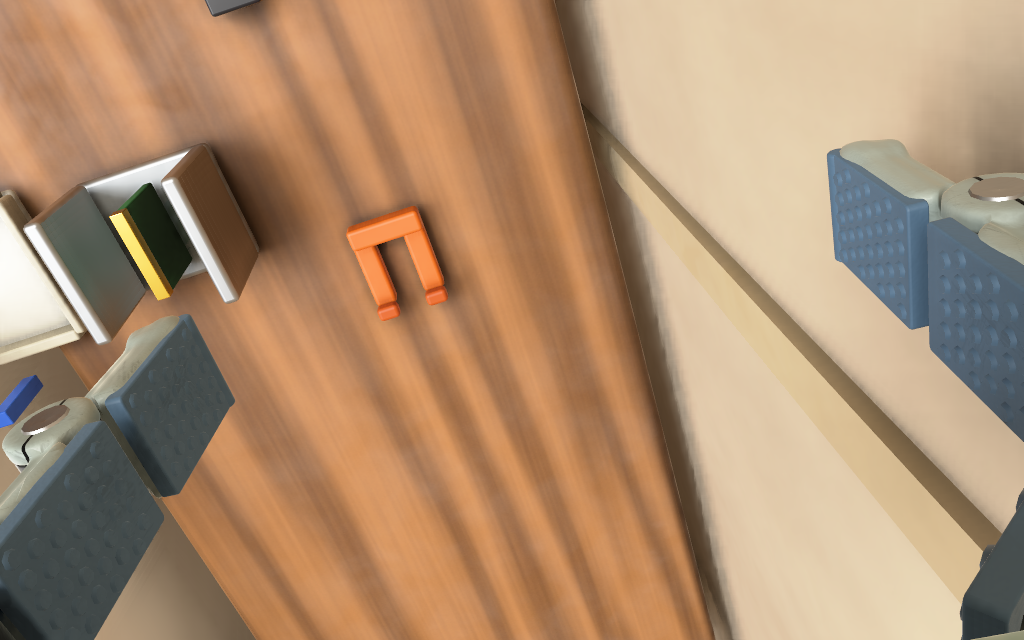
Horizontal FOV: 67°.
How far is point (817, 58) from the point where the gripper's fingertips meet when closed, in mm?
111

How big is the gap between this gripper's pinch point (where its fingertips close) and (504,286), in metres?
0.393

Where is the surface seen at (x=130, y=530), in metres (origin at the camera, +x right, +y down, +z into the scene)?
(-0.067, 0.037, 0.137)

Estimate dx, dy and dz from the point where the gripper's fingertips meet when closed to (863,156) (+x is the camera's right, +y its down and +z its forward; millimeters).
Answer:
(67, -23, -24)

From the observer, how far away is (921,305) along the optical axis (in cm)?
13.5

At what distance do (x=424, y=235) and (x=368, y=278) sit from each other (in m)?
0.049

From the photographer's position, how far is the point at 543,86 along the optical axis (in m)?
0.503

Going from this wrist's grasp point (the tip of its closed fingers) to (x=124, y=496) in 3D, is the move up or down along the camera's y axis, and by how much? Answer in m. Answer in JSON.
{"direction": "down", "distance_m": 0.039}

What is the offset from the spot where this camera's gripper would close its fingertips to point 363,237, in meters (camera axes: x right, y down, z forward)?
(-0.098, -0.047, 0.348)

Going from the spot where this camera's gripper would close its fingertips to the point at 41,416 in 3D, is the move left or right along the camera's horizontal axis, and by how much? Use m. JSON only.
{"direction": "left", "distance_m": 0.085}

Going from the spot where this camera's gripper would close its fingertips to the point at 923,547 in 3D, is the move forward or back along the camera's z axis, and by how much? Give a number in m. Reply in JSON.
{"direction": "forward", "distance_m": 0.055}

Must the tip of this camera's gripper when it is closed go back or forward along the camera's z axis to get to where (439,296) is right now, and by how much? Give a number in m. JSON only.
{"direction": "forward", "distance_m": 0.366}

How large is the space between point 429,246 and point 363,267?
0.047m

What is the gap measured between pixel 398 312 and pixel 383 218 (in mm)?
66

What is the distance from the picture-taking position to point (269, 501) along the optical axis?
624mm

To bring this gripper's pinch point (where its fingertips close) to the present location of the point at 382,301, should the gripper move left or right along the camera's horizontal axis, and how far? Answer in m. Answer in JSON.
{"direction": "left", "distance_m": 0.089}

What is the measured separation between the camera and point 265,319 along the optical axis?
553 millimetres

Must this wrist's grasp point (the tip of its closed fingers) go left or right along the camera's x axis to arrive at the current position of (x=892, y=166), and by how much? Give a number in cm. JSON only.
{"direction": "right", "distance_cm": 6.9}

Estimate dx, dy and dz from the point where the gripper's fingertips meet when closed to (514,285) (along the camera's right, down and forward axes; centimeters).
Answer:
(0.3, -1.7, 39.4)

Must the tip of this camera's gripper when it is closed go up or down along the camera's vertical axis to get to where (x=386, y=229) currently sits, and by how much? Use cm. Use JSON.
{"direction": "up", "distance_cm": 5.2}
